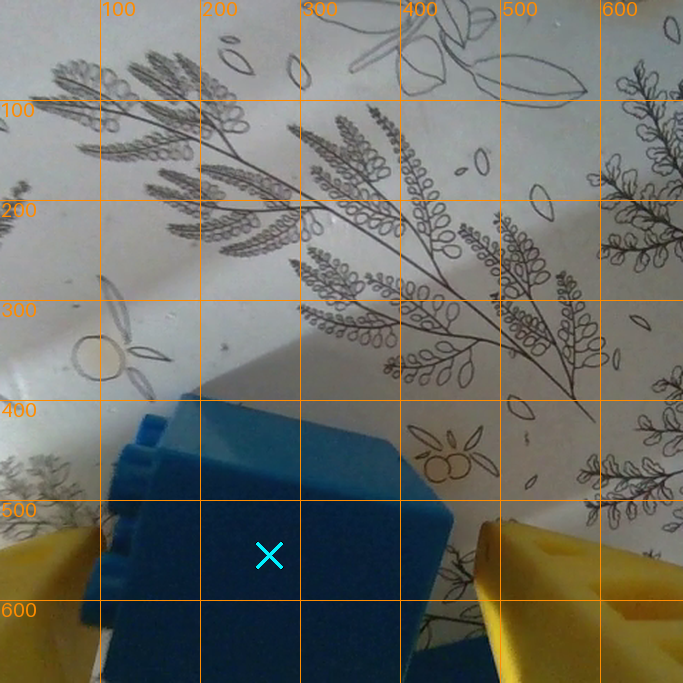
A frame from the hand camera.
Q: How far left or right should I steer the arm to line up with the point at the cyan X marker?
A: 0.004 m to the left.
